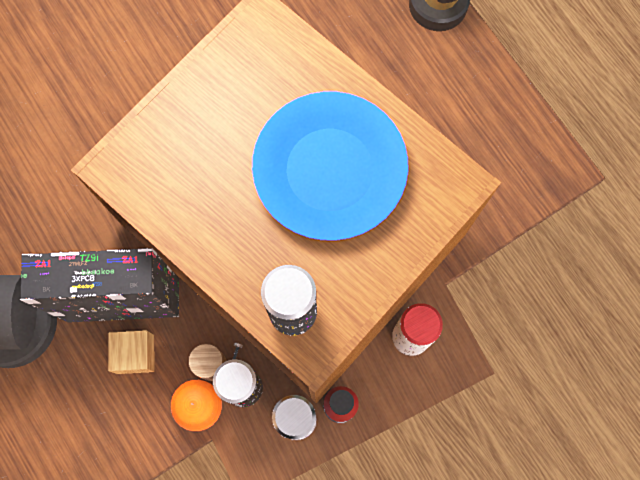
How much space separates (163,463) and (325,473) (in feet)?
2.938

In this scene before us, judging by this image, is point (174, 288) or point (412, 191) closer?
point (412, 191)

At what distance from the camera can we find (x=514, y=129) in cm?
126.9

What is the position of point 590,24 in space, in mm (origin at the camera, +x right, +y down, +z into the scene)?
(711, -566, 2254)

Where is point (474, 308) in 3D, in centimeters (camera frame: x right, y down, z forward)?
(37.5, 16.6, 208.1)

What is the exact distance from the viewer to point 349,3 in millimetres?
1317

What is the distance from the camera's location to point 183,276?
121.0 cm

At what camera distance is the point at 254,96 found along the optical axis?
1009 mm

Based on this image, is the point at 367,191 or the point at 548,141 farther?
the point at 548,141

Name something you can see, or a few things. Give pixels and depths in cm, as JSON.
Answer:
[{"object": "plate", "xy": [330, 165], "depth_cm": 98.4}]

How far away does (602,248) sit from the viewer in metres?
2.115

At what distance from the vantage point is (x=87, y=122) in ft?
4.178

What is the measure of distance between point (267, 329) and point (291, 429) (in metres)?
0.163

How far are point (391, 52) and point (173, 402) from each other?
1.986 feet

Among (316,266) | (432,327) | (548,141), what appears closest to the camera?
(316,266)

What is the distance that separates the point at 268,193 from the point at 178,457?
422mm

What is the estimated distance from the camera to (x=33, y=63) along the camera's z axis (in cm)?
129.5

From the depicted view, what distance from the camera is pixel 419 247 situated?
966 millimetres
